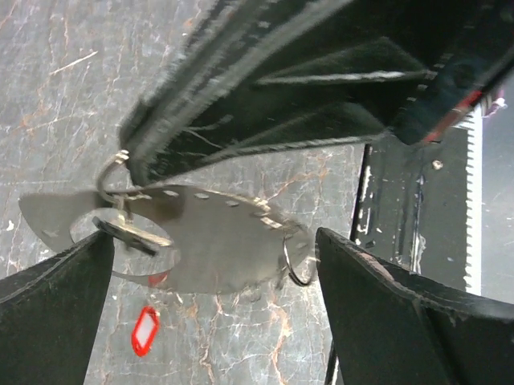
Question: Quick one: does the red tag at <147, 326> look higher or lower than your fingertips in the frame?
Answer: Lower.

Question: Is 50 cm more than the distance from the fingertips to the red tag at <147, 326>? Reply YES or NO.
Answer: YES.

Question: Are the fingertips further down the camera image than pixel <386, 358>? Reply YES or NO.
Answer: NO.

